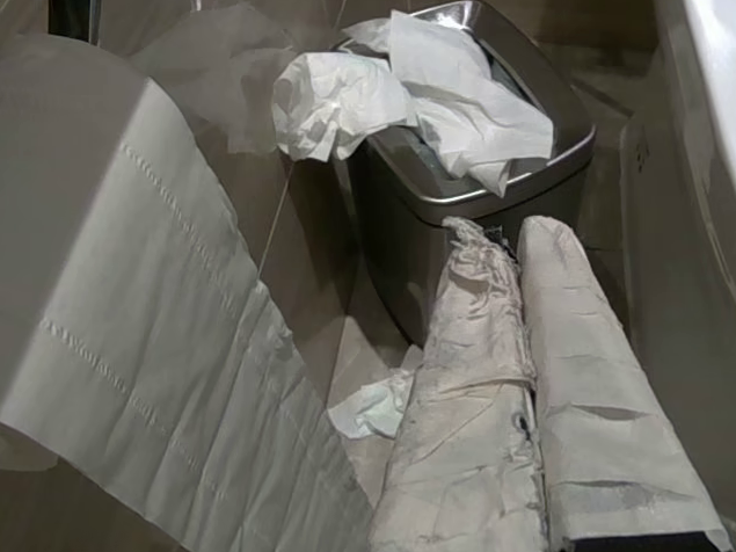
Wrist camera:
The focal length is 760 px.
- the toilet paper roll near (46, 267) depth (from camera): 18.7cm
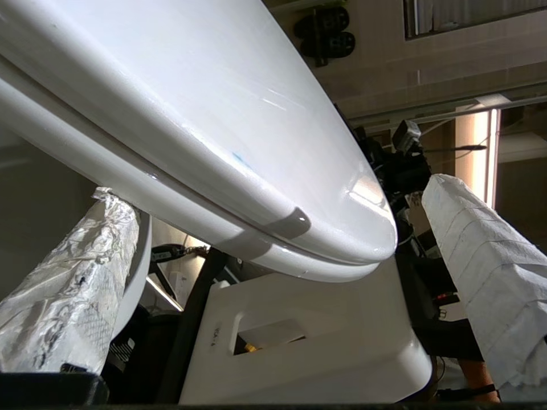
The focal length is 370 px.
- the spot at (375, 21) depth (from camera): 155.0cm
